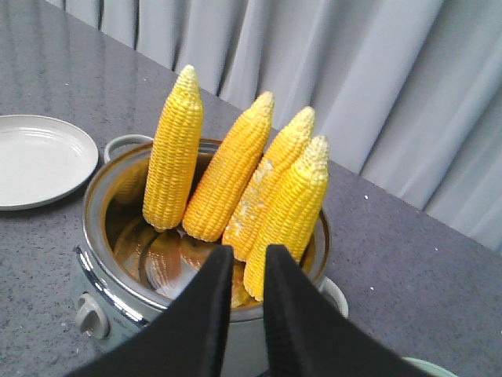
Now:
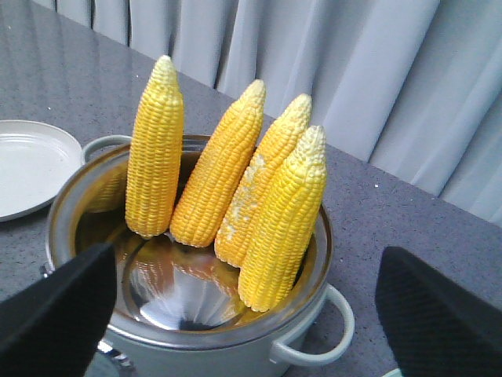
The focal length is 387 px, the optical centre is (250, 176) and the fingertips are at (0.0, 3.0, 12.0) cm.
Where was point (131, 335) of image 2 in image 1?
[155, 304]
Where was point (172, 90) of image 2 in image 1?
[194, 97]
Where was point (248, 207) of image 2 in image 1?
[255, 206]
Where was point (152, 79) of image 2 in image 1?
[177, 86]
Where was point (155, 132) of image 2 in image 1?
[178, 133]
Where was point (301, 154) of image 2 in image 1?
[307, 160]
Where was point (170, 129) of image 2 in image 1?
[191, 132]
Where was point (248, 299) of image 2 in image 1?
[252, 289]
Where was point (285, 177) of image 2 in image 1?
[292, 179]
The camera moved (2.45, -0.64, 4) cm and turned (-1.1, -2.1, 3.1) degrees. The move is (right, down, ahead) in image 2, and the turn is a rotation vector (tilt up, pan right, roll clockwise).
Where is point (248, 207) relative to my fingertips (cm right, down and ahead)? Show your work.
In image 1: (255, 206)
Lens distortion: small
Corrected for the turn = (255, 206) rotated by (1.1, 2.1, -3.1) degrees = (271, 198)
Disparity in x = 271 - 248 = 23 px
Pixels from centre = 271 - 250 = 21 px
Depth = (focal length * move right - pixels from centre * move ahead) / disparity = (387 * 2.45 - 21 * 4) / 23 = (948.15 - 84) / 23 = 864.15 / 23 = 37.6 cm
Right of the camera = (x - centre x) * depth / focal length = (248 - 250) * 37.6 / 387 = -0.2 cm
Down from the camera = (y - centre y) * depth / focal length = (207 - 176) * 37.6 / 387 = 3.0 cm
Offset = (right, down, depth) - fingertips = (-0.2, 3.0, 37.6) - (0.0, 3.0, 12.0) = (-0.2, 0.0, 25.6) cm
Would closing now pinch that exact spot? no
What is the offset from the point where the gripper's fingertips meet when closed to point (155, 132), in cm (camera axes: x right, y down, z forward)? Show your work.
In image 1: (178, 133)
Lens distortion: small
Corrected for the turn = (178, 133) rotated by (1.1, 2.1, -3.1) degrees = (190, 129)
Disparity in x = 190 - 155 = 35 px
Pixels from centre = 190 - 250 = -60 px
Depth = (focal length * move right - pixels from centre * move ahead) / disparity = (387 * 2.45 - (-60) * 4) / 35 = (948.15 - (-240)) / 35 = 1188.15 / 35 = 33.9 cm
Right of the camera = (x - centre x) * depth / focal length = (155 - 250) * 33.9 / 387 = -8.3 cm
Down from the camera = (y - centre y) * depth / focal length = (132 - 176) * 33.9 / 387 = -3.9 cm
Offset = (right, down, depth) - fingertips = (-8.3, -3.9, 33.9) - (0.0, 3.0, 12.0) = (-8.3, -6.9, 21.9) cm
Would closing now pinch that exact spot? no
